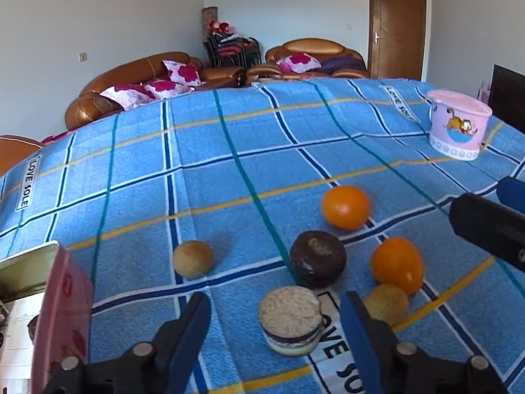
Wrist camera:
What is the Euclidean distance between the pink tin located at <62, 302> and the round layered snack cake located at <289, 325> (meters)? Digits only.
0.140

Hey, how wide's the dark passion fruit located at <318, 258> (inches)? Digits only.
1.4

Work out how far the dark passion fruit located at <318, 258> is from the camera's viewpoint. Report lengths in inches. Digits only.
6.3

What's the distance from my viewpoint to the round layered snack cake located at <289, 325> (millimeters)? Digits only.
119

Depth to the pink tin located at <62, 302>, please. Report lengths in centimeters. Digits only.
12.1

